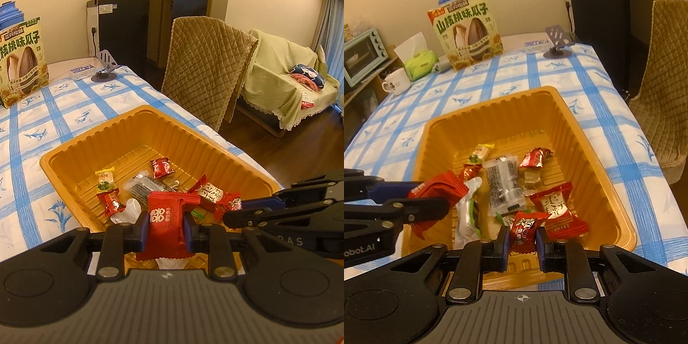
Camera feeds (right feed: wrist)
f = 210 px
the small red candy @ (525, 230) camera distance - 13.6 cm
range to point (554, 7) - 99.6 cm
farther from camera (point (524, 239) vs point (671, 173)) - Point (671, 173)
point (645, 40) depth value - 211.1 cm
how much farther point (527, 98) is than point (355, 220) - 22.8 cm
